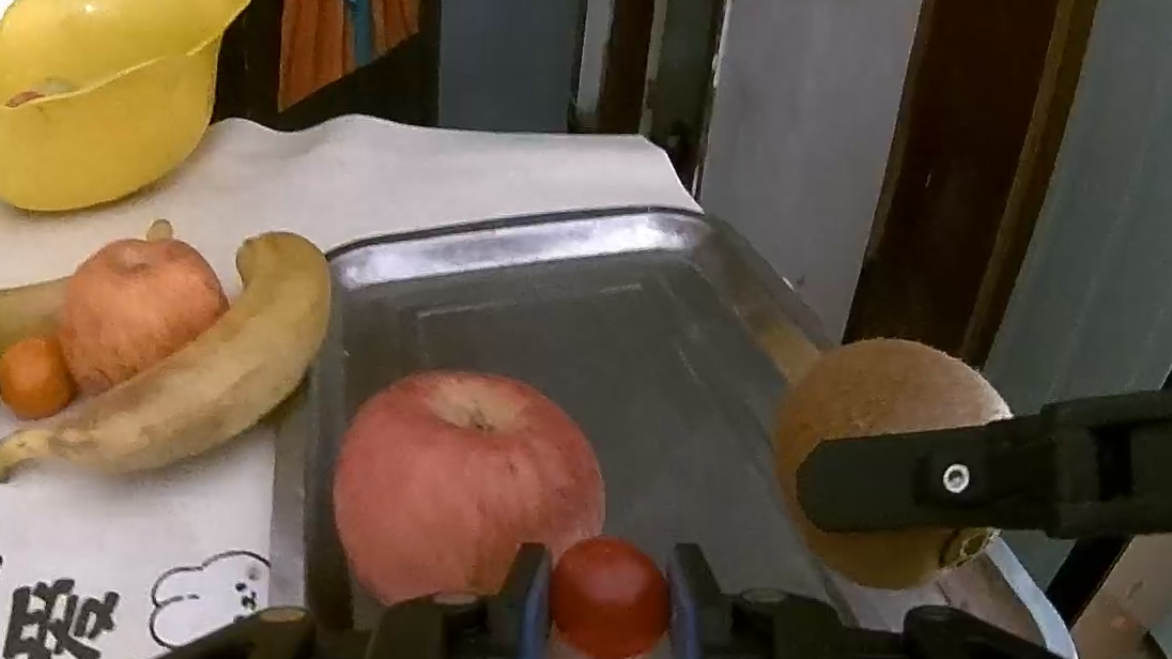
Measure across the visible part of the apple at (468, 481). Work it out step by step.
Actual size: about 6.5 cm
Edge pixels: (332, 494), (598, 470)
Size in the image = sqrt((598 - 332)^2 + (494 - 470)^2) = 267 px
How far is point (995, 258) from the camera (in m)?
0.815
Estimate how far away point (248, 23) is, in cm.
72.4
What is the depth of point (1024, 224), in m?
0.765
